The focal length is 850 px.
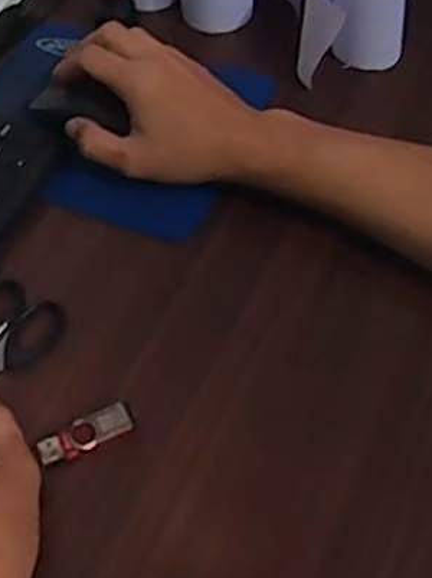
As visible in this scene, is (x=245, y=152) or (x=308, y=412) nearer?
(x=308, y=412)

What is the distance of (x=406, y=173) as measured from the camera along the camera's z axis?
1.694ft

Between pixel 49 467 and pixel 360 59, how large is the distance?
0.389m

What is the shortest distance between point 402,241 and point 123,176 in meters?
0.192

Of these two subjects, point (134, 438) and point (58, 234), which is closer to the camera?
point (134, 438)

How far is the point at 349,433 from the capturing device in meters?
0.485

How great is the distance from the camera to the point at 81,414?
1.594ft

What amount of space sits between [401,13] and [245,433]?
1.110ft

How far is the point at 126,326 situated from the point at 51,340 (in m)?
0.046

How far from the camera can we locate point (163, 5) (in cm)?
72.3

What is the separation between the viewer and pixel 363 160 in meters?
0.524

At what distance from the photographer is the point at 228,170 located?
555 mm

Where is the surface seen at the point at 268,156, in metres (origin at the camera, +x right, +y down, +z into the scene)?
(0.034, -0.084, 0.539)

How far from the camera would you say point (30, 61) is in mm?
674

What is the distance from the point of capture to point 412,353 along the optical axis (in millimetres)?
500

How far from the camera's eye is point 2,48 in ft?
2.248

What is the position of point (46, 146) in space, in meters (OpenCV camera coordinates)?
(-0.121, -0.101, 0.594)

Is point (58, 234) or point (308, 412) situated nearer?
point (308, 412)

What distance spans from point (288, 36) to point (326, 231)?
25.4 centimetres

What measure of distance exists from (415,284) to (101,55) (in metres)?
0.255

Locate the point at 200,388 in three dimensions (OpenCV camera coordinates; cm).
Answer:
(-0.9, 5.6, 49.6)
